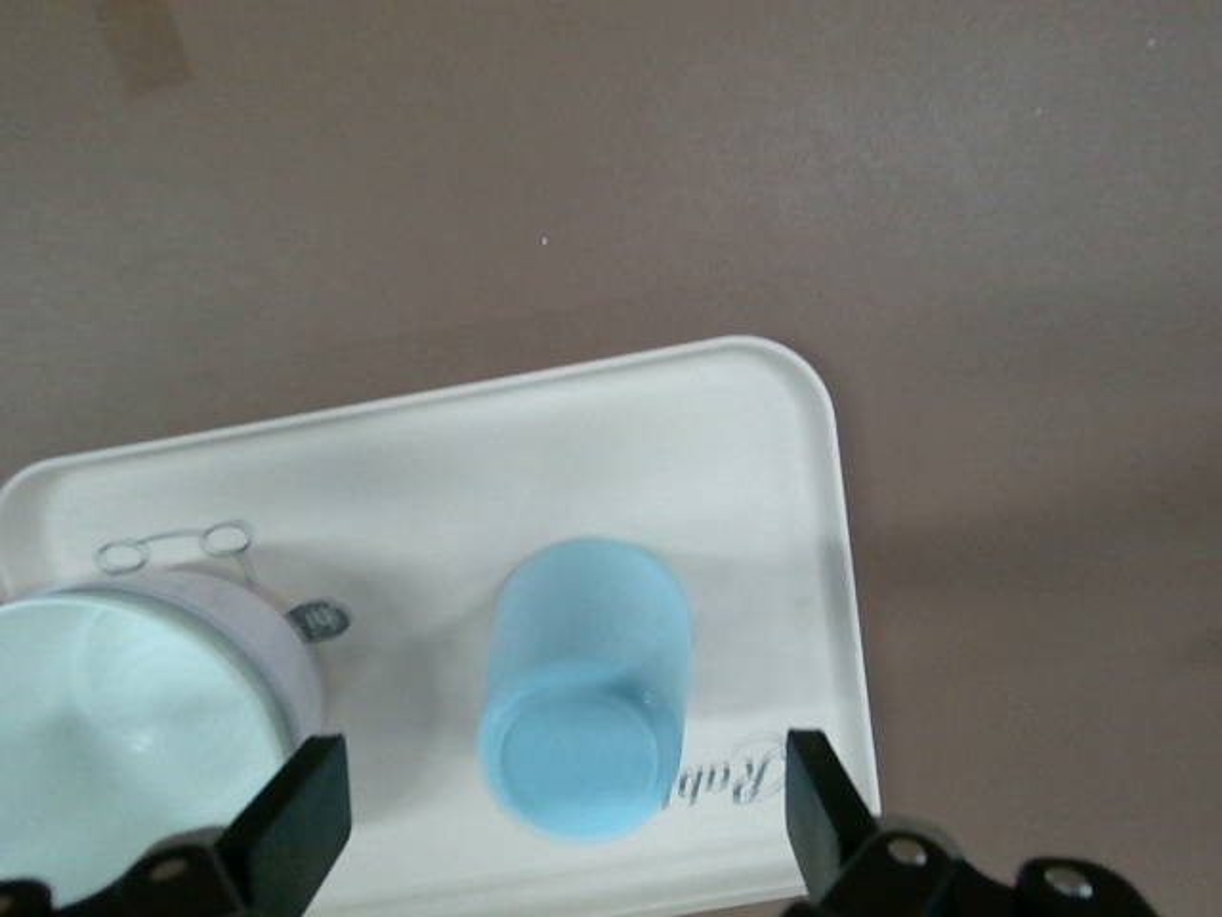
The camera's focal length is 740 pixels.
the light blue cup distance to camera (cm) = 19
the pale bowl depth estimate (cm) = 27
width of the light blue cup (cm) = 6
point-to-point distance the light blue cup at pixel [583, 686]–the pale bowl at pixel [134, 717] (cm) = 19
